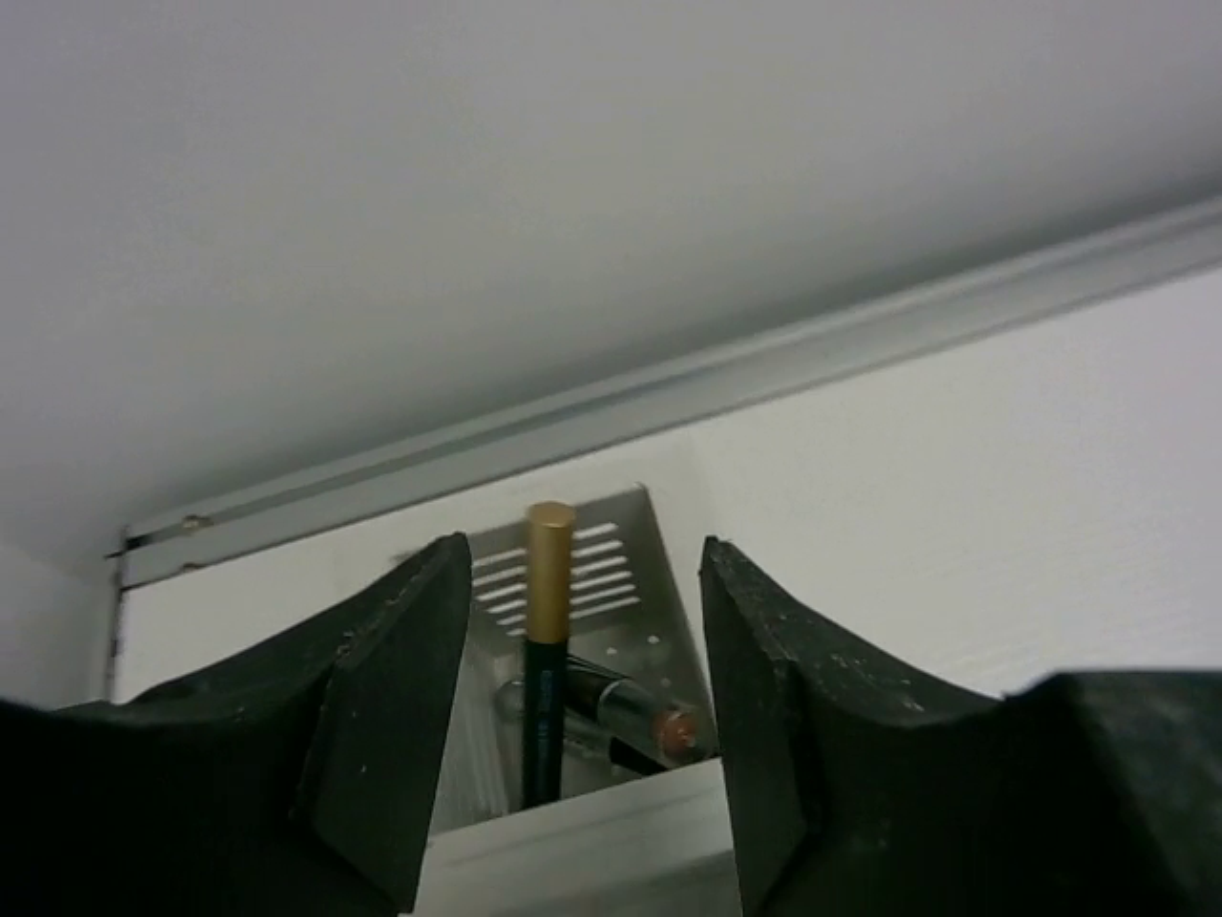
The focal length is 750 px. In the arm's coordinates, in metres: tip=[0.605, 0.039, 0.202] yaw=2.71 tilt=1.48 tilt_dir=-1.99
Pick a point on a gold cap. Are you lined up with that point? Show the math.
Gold cap: pixel (550, 575)
Where the gripper would land if lowered straight down: (641, 672)
Offset right in the picture ~ -0.020 m
Offset up in the picture ~ 0.019 m
Picture right, in the arm's axes = (cos(yaw), sin(yaw)) = (cos(2.71), sin(2.71)) = (-0.908, 0.418)
Picture up, in the arm's axes = (-sin(yaw), cos(yaw)) = (-0.418, -0.908)
Move = offset right * picture right + offset up * picture up = -0.020 * (-0.908, 0.418) + 0.019 * (-0.418, -0.908) = (0.010, -0.026) m
Target = tip + move = (0.605, 0.039) + (0.010, -0.026) = (0.615, 0.013) m
Distance to move = sqrt(0.010**2 + (-0.026)**2) = 0.028 m
Lined up (within 0.02 m)? 0.028 >= 0.02, so no
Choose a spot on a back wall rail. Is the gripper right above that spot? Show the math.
Back wall rail: pixel (764, 362)
Where the gripper would land if lowered straight down: (641, 672)
Offset right in the picture ~ 0.056 m
Offset up in the picture ~ 0.199 m
Picture right, in the arm's axes = (cos(yaw), sin(yaw)) = (cos(2.71), sin(2.71)) = (-0.908, 0.418)
Picture up, in the arm's axes = (-sin(yaw), cos(yaw)) = (-0.418, -0.908)
Move = offset right * picture right + offset up * picture up = 0.056 * (-0.908, 0.418) + 0.199 * (-0.418, -0.908) = (-0.134, -0.157) m
Target = tip + move = (0.605, 0.039) + (-0.134, -0.157) = (0.471, -0.118) m
Distance to move = sqrt((-0.134)**2 + (-0.157)**2) = 0.206 m
Lined up (within 0.02 m)? 0.206 >= 0.02, so no
